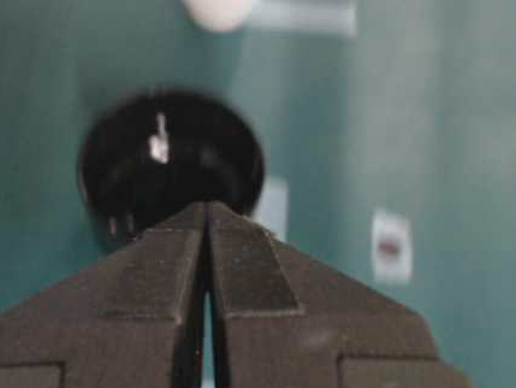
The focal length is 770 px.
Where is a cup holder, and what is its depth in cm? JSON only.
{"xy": [171, 159], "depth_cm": 35.3}
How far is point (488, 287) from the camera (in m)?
0.345
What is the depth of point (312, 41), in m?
0.396
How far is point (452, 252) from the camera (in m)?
0.351
